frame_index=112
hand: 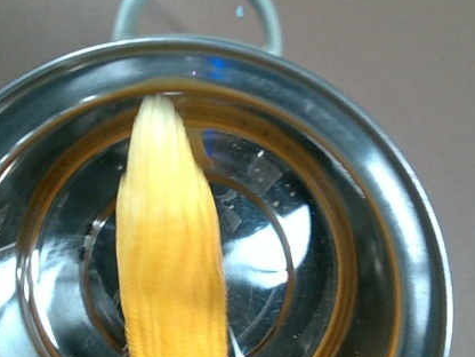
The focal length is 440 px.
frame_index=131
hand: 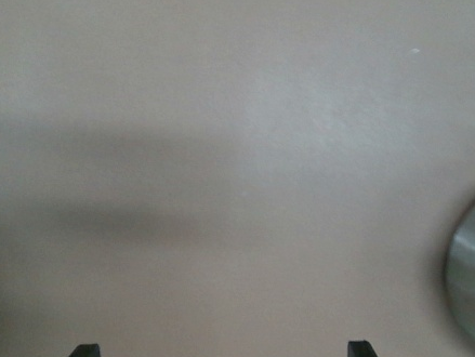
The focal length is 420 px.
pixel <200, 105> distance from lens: 0.444 meters.
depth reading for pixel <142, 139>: 0.446 meters.
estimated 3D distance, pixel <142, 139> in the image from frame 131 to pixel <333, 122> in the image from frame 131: 0.205 meters.
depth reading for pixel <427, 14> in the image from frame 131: 0.441 meters.
